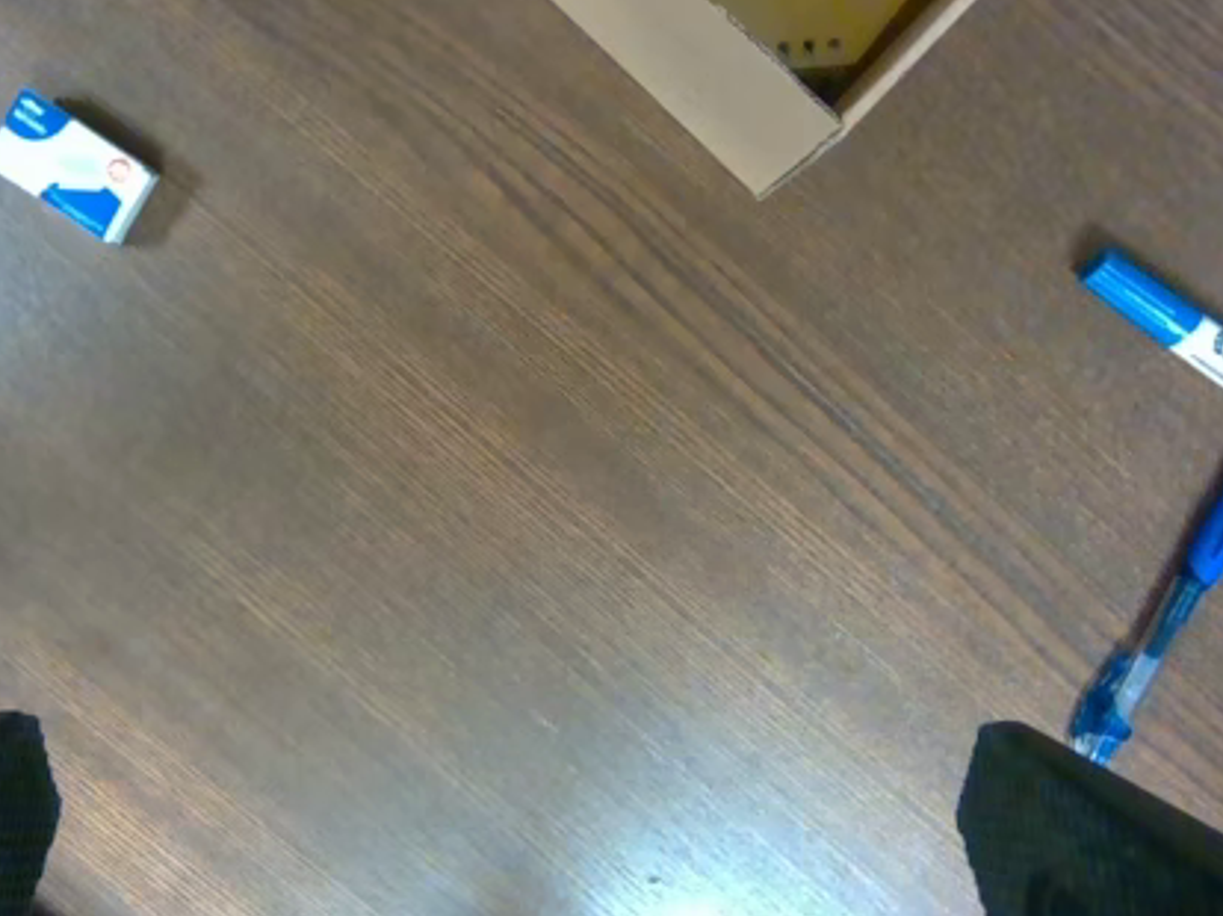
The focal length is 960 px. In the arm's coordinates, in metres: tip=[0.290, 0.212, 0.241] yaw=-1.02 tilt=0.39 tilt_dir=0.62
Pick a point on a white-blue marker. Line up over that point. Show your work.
White-blue marker: pixel (1159, 311)
Where the gripper would land: (534, 480)
Offset right in the picture ≈ 0.210 m
Offset up in the picture ≈ 0.060 m
Picture right, in the arm's axes = (cos(yaw), sin(yaw)) = (cos(-1.02), sin(-1.02)) = (0.523, -0.852)
Picture up, in the arm's axes = (-sin(yaw), cos(yaw)) = (0.852, 0.523)
Move = offset right × picture right + offset up × picture up = 0.210 × (0.523, -0.852) + 0.060 × (0.852, 0.523) = (0.161, -0.148) m
New position = tip + move = (0.290, 0.212) + (0.161, -0.148) = (0.451, 0.064) m
Distance to move = √(0.161² + (-0.148)²) = 0.219 m
Lined up before moving (within 0.02 m)? 0.219 ≥ 0.02, so no
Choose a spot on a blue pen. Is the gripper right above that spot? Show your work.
Blue pen: pixel (1100, 722)
Where the gripper would land: (534, 480)
Offset right in the picture ≈ 0.200 m
Offset up in the picture ≈ -0.084 m
Picture right, in the arm's axes = (cos(yaw), sin(yaw)) = (cos(-1.02), sin(-1.02)) = (0.523, -0.852)
Picture up, in the arm's axes = (-sin(yaw), cos(yaw)) = (0.852, 0.523)
Move = offset right × picture right + offset up × picture up = 0.200 × (0.523, -0.852) + (-0.084) × (0.852, 0.523) = (0.033, -0.214) m
New position = tip + move = (0.290, 0.212) + (0.033, -0.214) = (0.323, -0.002) m
Distance to move = √(0.033² + (-0.214)²) = 0.217 m
Lined up (within 0.02 m)? 0.217 ≥ 0.02, so no
